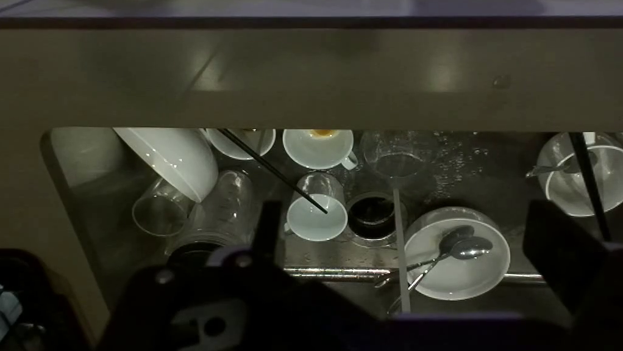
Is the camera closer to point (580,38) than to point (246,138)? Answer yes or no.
Yes.
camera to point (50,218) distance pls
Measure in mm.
Close to 515 mm.
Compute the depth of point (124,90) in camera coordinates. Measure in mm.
425 mm, roughly.
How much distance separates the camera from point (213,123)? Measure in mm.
Around 433 mm.
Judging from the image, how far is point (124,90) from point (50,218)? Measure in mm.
About 197 mm.
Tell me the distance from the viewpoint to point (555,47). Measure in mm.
Point (555,47) sits about 361 mm away.
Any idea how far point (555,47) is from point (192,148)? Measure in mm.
Approximately 415 mm.
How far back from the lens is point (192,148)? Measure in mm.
Point (192,148) sits about 572 mm away.
